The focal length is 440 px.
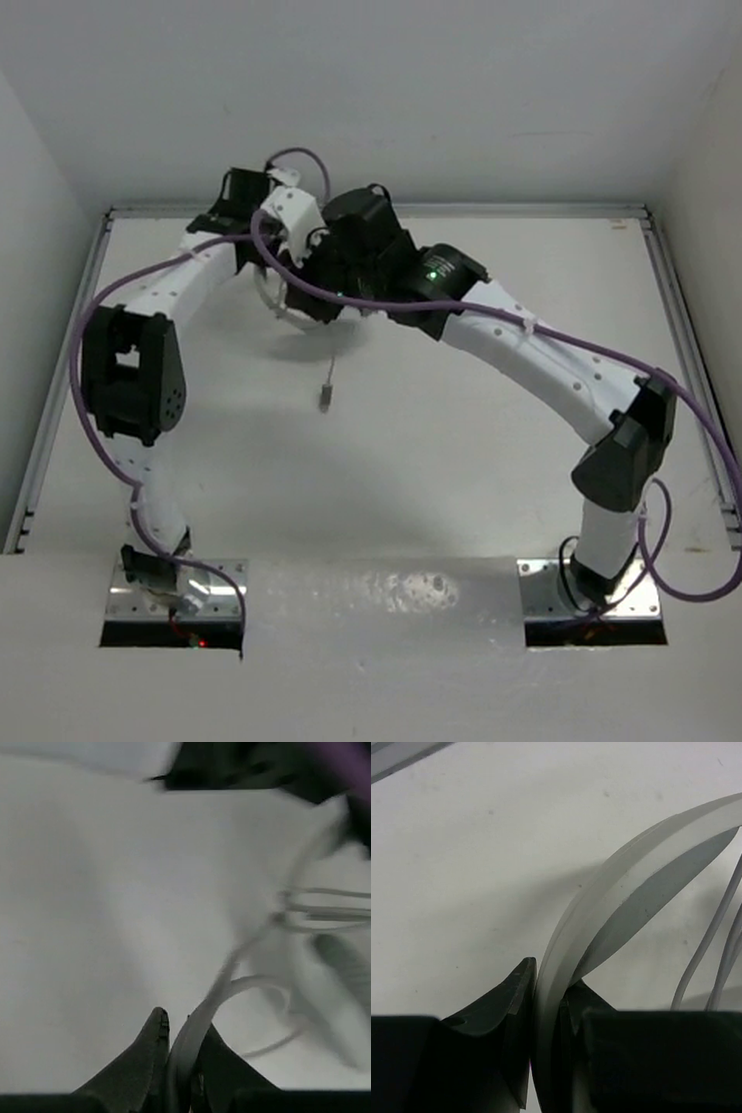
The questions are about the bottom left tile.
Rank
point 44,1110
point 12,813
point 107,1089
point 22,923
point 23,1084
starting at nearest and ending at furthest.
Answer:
point 44,1110, point 107,1089, point 23,1084, point 22,923, point 12,813

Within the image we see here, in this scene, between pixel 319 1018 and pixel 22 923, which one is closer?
pixel 319 1018

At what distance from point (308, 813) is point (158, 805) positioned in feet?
0.549

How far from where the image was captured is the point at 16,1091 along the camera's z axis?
1.378 ft

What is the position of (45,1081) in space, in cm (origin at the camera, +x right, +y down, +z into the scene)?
(-13.8, 15.1, 42.3)

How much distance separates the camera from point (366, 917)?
1.525 feet

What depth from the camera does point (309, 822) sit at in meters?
0.493

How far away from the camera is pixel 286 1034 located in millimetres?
434

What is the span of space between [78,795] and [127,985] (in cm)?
22.4

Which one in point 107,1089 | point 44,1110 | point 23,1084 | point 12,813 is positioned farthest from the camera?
point 12,813

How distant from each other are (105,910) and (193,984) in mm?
122

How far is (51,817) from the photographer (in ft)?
1.625

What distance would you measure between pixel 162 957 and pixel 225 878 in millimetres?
108

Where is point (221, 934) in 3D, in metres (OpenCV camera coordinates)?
(0.038, 0.008, 0.461)

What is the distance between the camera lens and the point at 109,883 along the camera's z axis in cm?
47.5

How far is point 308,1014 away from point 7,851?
365mm

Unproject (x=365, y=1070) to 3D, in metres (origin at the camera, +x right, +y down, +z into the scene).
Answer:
(0.175, 0.140, 0.421)

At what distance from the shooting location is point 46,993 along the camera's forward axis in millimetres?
445

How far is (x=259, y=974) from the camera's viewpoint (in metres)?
0.449

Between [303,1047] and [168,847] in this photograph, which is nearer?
[303,1047]

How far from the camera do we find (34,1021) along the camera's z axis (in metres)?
0.437

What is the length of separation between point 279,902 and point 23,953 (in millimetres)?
274

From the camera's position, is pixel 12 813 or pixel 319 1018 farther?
pixel 12 813
